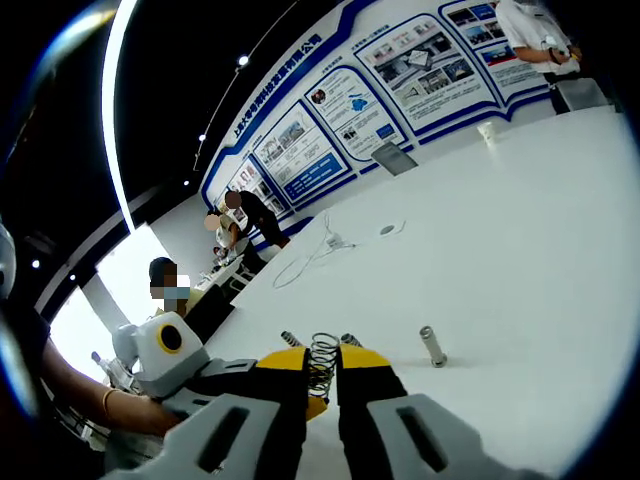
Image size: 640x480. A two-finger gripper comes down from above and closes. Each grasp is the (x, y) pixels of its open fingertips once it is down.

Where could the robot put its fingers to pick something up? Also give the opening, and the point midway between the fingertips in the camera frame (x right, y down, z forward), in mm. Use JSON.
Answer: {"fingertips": [[415, 355], [452, 340]], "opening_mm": 38, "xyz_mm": [101, 93, 158]}

